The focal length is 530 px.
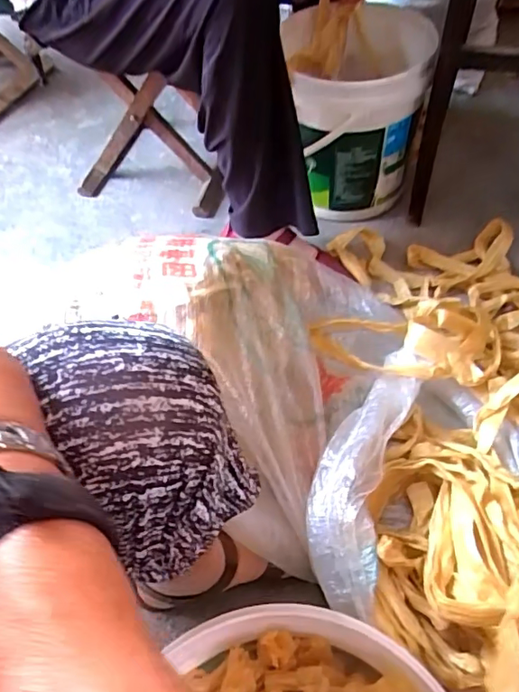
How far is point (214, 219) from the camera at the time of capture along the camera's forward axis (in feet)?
3.333

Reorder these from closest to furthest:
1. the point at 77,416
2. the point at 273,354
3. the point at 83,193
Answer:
the point at 77,416
the point at 273,354
the point at 83,193

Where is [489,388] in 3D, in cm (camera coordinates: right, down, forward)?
(31.2, 5.8, 71.1)

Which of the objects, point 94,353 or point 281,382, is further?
point 281,382

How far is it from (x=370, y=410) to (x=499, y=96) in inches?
39.27

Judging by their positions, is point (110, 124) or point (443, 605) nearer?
point (443, 605)

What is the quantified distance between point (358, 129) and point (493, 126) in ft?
1.840

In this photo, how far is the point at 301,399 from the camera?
0.650 meters

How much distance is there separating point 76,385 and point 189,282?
0.351m

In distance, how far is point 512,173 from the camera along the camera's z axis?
1250mm

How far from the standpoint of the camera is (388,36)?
99.3 cm

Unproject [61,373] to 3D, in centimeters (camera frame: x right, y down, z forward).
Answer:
(-8.6, 1.2, 23.4)

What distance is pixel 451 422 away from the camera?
2.471 ft

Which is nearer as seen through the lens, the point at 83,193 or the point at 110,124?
the point at 83,193

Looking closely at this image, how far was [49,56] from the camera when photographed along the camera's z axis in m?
1.302

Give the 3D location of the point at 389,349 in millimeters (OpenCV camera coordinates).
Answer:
(193, 6, 786)

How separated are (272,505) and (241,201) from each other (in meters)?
0.454

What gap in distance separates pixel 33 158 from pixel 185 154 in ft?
1.255

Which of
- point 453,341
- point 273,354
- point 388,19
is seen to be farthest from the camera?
point 388,19

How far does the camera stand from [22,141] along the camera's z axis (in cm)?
121.6

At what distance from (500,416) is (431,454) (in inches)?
4.22

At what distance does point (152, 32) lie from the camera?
70.3 cm

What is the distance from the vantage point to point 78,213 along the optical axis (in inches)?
42.13
